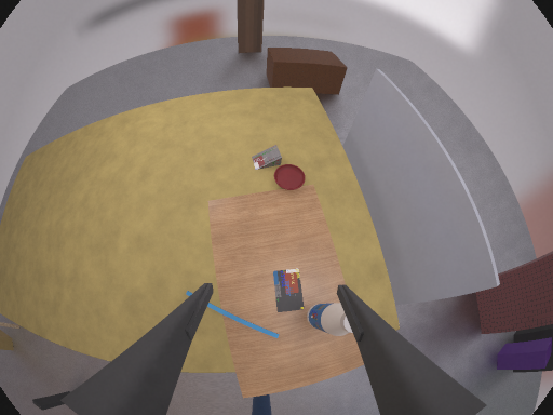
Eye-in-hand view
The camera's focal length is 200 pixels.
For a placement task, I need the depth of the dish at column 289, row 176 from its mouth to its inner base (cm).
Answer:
0.9
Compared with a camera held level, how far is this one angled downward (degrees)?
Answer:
63
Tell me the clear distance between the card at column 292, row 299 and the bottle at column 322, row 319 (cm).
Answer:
1.1
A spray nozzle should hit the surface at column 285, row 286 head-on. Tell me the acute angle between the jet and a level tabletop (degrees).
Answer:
90
